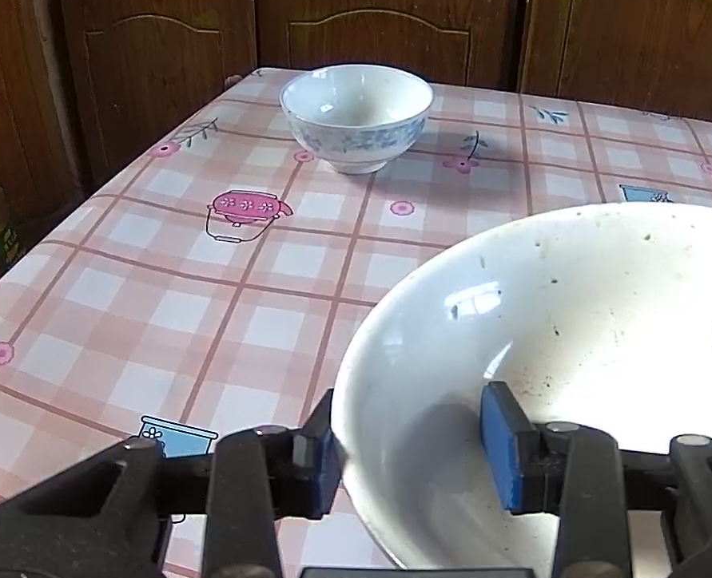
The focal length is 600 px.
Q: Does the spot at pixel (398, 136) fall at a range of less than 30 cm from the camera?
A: no
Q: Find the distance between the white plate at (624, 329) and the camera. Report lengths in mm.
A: The depth is 175 mm.
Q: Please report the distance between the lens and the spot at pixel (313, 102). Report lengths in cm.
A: 50.0 cm from the camera.
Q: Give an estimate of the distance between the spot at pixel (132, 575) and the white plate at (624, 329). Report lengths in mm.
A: My estimate is 161 mm.
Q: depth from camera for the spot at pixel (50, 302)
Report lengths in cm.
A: That's 37.3 cm.
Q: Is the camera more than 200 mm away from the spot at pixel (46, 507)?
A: no
